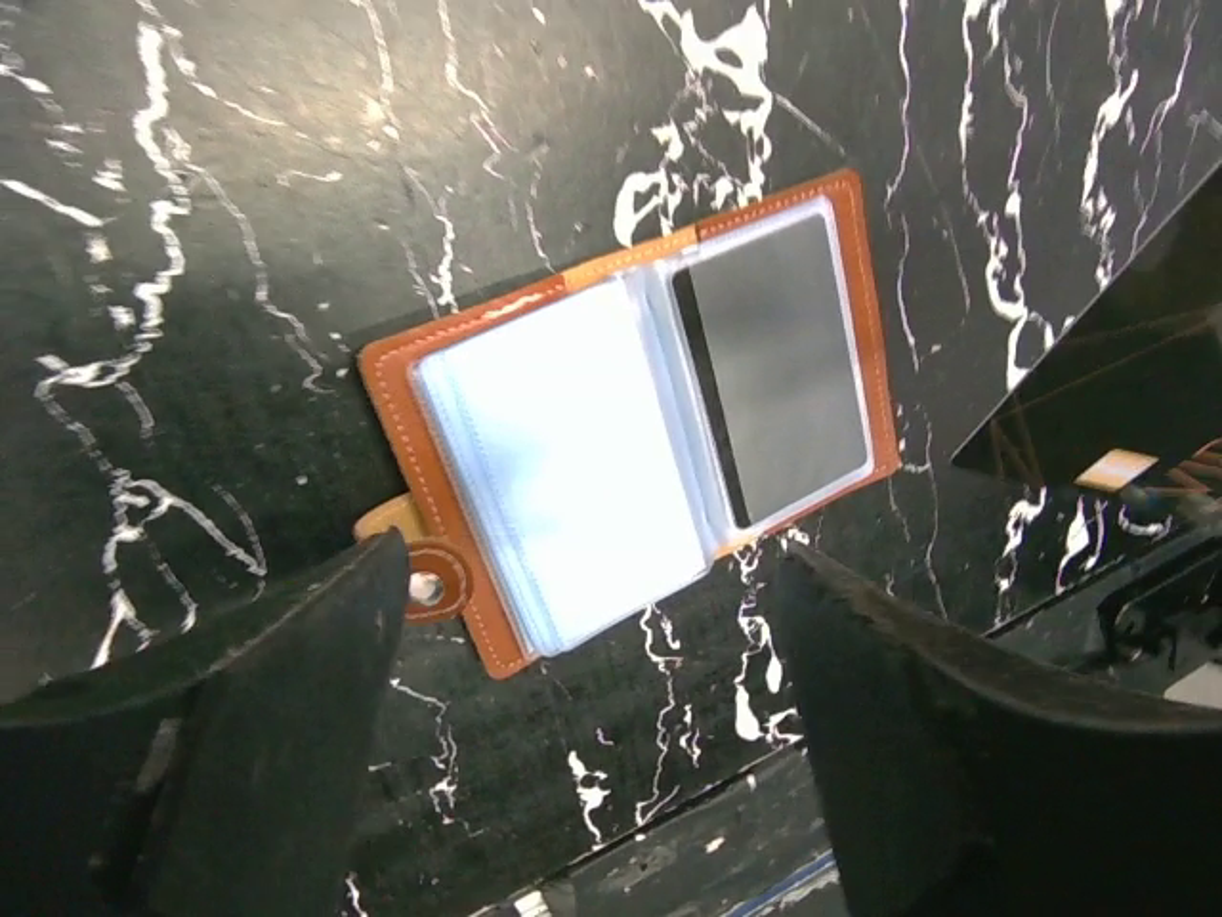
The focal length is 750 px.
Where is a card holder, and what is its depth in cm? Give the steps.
Pixel: (634, 415)
Edge pixels: (575, 269), (693, 580)
Apparent span = sqrt((693 - 575)**2 + (580 - 269)**2) = 333 px
Actual span ~ 10.1 cm
Distance = focal length * actual span / apparent span = 750 * 10.1 / 333 = 22.7 cm
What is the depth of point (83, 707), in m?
0.07
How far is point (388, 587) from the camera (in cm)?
13.5
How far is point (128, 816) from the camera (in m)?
0.06
